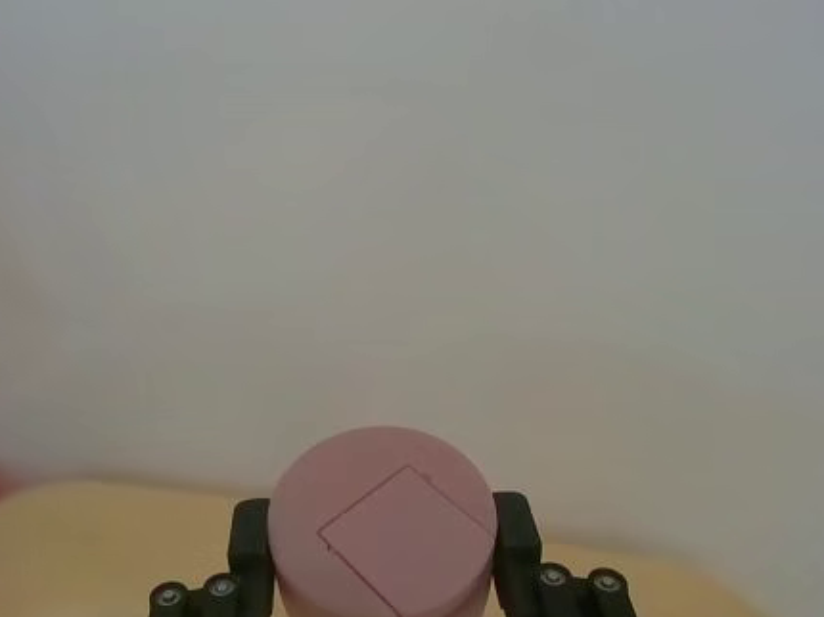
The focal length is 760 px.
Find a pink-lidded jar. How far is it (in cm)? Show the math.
Position in the image: (378, 529)
Edges: (274, 559), (492, 545)
Apparent size = sqrt((492 - 274)**2 + (559 - 545)**2) = 218 px
Actual size ~ 4.6 cm
Distance from the camera = focal length * actual size / apparent size = 760 * 4.6 / 218 = 16.0 cm
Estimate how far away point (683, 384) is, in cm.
27.8
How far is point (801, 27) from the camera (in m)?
0.21
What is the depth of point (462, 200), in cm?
25.9
